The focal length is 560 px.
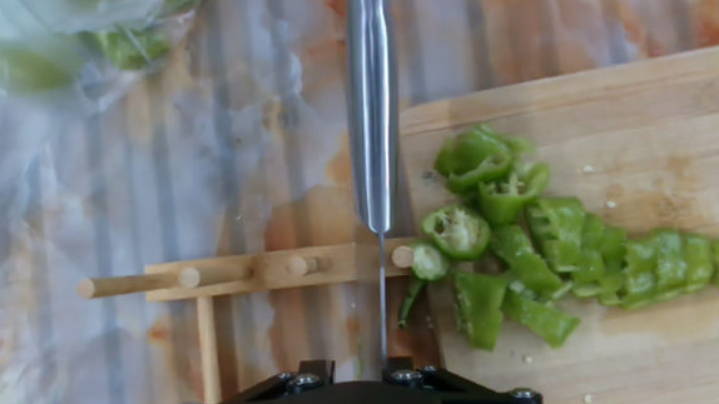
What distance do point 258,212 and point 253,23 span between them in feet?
0.388

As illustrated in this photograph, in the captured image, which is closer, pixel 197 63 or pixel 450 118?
pixel 450 118

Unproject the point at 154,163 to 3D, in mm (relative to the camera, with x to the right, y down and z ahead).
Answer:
(-126, -24, 350)

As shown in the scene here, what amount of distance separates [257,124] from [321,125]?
0.039 meters

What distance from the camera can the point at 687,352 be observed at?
1.005 ft

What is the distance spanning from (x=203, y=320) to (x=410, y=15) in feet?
0.728

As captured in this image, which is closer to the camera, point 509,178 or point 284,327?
point 509,178

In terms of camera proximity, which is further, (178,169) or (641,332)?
(178,169)

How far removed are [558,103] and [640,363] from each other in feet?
0.496

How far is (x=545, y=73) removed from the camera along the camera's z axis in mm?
344

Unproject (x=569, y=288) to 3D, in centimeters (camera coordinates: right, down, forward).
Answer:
(11.2, 4.6, 30.2)

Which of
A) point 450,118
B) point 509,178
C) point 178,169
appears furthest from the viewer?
point 178,169

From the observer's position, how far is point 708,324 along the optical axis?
0.307 meters

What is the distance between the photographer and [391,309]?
32.9 centimetres

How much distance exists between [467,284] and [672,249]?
10.8cm

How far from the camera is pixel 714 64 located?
323mm

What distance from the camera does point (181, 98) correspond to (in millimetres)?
354

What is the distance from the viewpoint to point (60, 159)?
35.3 centimetres

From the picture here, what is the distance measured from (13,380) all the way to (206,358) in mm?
122

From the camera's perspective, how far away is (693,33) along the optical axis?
0.342 meters

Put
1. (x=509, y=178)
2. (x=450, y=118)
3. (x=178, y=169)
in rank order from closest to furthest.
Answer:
(x=509, y=178), (x=450, y=118), (x=178, y=169)

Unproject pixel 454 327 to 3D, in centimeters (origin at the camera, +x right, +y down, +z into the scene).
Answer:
(5.3, 7.0, 31.4)

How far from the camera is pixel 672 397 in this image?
30.4 centimetres
